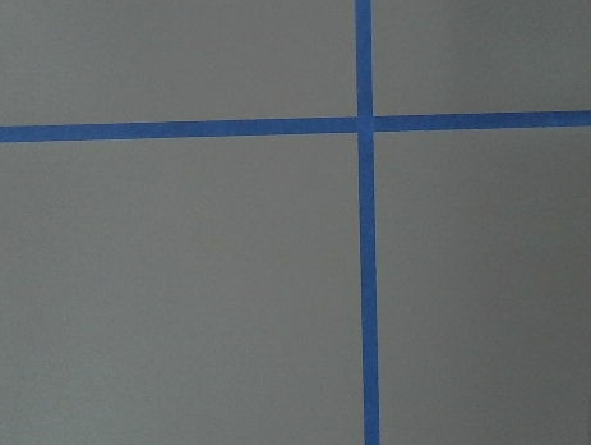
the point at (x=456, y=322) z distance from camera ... 15.4 in
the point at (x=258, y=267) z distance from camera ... 14.9 in
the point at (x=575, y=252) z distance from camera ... 15.4 in
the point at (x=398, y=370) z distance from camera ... 15.4 in
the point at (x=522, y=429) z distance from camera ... 15.7 in
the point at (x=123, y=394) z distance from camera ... 15.0 in
